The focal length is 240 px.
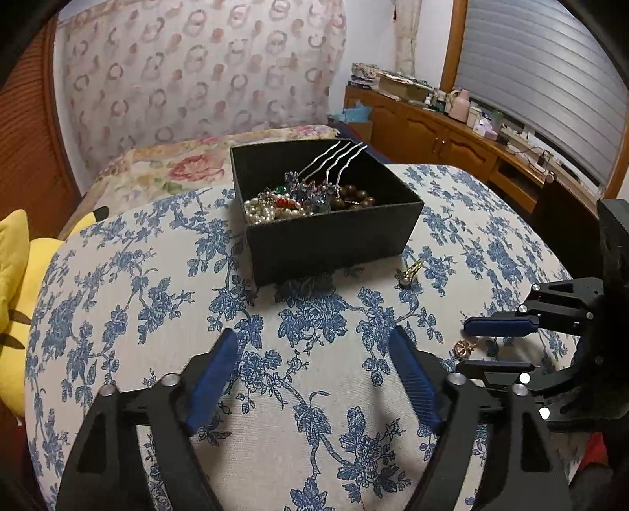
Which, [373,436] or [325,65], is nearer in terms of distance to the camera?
[373,436]

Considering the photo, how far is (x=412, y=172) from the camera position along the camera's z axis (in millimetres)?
324

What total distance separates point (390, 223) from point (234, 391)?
5.90 inches

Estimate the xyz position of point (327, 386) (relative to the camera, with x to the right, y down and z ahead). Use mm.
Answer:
(8, 69, 128)

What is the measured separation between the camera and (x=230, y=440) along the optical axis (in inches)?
3.97

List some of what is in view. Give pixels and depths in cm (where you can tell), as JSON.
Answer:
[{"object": "blue-flowered cloth", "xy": [157, 315], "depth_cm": 14.5}, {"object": "wooden sideboard", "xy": [452, 134], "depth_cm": 110.0}, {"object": "black open box", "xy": [334, 236], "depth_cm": 15.5}, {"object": "gold pearl clip", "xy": [409, 273], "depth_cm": 17.9}, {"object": "silver hair comb", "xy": [334, 161], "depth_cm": 22.9}, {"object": "yellow plush toy", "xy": [16, 299]}]

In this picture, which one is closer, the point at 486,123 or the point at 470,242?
the point at 470,242

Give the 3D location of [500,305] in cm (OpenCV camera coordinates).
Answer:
(17.5, 3.5, 17.6)

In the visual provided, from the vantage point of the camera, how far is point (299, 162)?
233 mm

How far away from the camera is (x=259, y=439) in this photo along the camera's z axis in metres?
0.104

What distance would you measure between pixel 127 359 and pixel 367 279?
0.187m

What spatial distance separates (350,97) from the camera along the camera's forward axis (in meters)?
1.776

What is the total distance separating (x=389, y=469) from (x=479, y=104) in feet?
6.730

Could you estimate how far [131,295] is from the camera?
151 millimetres

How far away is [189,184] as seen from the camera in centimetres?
77.7

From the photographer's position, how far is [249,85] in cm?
145.0

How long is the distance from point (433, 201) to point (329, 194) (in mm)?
168

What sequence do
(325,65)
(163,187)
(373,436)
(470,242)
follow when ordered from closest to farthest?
(373,436) → (470,242) → (163,187) → (325,65)
